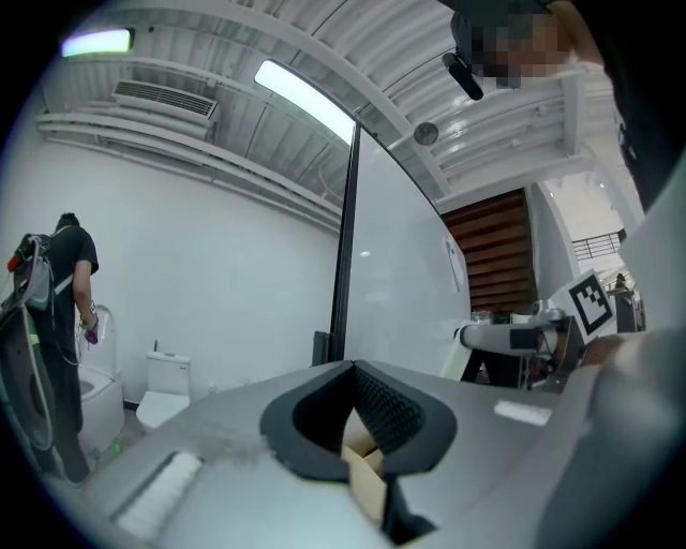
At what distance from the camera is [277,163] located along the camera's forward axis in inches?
64.26

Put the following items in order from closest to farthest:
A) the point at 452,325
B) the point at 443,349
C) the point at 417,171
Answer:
1. the point at 443,349
2. the point at 452,325
3. the point at 417,171

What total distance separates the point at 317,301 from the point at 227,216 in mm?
1534

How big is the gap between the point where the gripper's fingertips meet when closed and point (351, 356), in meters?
0.129

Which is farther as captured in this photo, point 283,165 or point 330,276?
point 330,276

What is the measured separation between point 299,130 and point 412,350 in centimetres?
196.5

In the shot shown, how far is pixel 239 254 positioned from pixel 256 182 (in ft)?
2.636

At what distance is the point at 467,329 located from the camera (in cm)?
14.5

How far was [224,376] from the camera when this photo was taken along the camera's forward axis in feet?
4.129

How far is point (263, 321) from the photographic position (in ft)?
5.429

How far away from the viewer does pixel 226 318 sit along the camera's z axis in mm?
1407

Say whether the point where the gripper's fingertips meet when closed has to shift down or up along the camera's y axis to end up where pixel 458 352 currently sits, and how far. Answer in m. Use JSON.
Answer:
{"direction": "down", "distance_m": 0.029}

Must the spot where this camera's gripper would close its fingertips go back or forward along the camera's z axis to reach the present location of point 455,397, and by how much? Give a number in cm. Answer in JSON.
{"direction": "back", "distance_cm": 5.2}

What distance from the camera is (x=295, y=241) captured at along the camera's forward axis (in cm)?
205.3

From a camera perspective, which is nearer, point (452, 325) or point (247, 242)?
point (452, 325)

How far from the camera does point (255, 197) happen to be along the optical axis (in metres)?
1.758

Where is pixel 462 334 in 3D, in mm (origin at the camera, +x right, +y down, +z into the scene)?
(125, 62, 148)

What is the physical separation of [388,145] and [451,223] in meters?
1.434

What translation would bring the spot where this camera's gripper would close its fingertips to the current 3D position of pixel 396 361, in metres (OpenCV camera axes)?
(0.092, 0.119, 0.189)

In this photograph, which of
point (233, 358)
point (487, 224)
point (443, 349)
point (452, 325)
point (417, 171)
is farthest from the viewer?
point (487, 224)

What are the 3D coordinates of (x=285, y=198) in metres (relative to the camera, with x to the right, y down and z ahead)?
(-0.750, -0.958, 1.794)

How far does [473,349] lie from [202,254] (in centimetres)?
202.5

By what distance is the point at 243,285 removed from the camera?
5.164 ft

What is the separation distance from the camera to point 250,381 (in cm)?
141.7

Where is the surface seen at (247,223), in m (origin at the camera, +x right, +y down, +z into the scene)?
(-1.170, -0.628, 1.667)

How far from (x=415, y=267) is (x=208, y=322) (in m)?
1.838

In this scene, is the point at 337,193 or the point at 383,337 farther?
the point at 337,193
